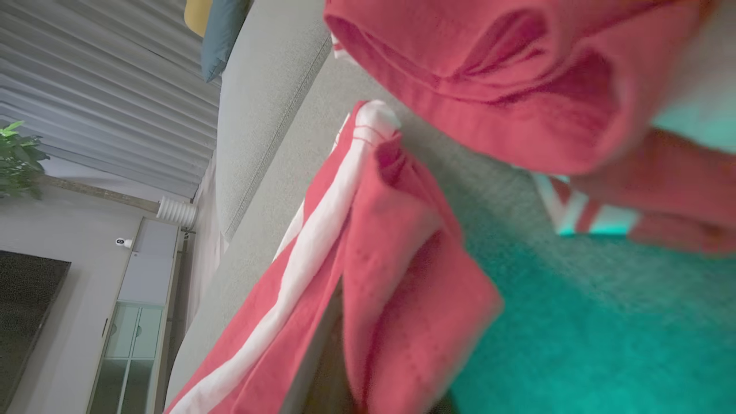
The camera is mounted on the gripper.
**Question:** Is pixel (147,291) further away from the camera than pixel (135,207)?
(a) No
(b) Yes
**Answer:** a

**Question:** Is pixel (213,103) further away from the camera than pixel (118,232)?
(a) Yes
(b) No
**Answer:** a

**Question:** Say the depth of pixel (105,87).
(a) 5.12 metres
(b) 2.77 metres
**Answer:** b

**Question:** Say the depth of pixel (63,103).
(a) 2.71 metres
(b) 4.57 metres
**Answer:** a

